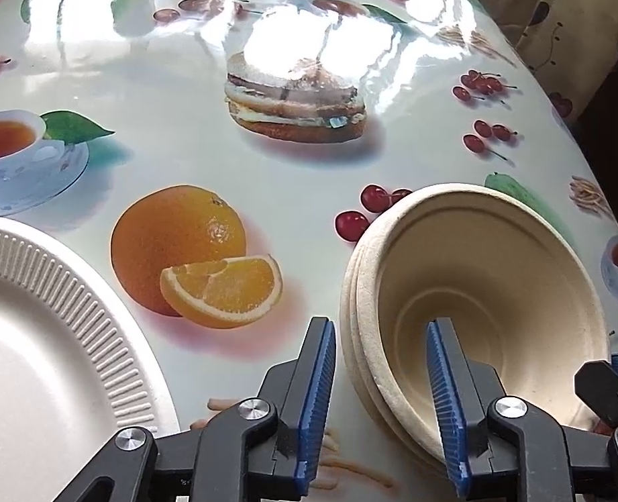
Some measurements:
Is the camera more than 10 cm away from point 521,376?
yes

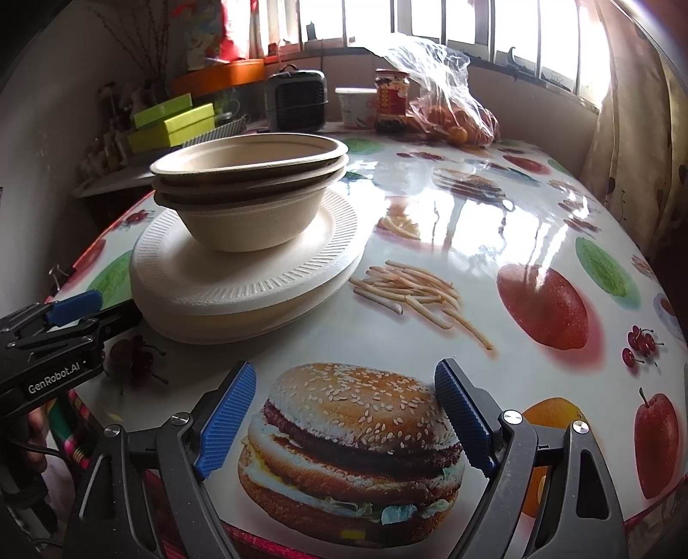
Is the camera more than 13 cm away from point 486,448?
no

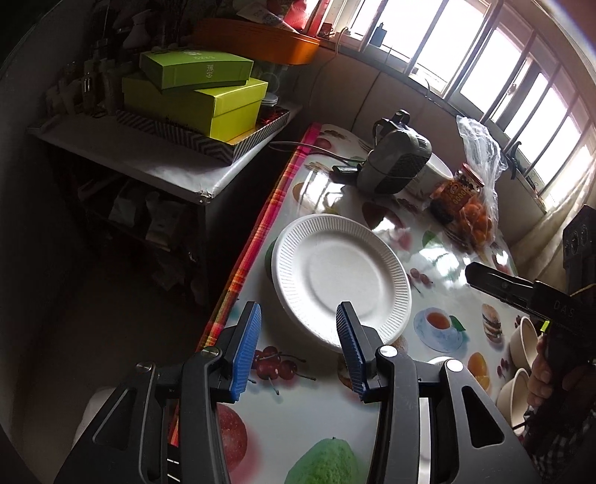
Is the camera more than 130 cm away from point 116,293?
no

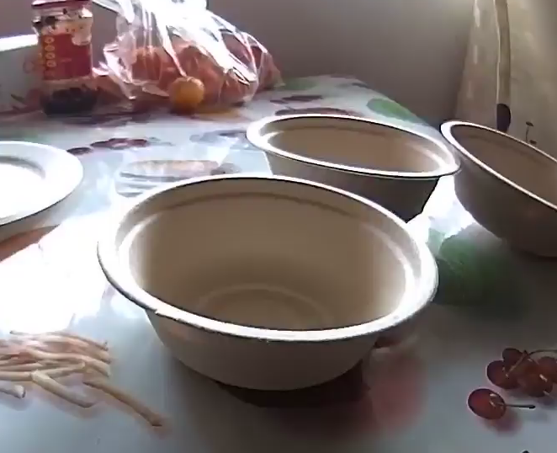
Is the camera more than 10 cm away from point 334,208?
yes

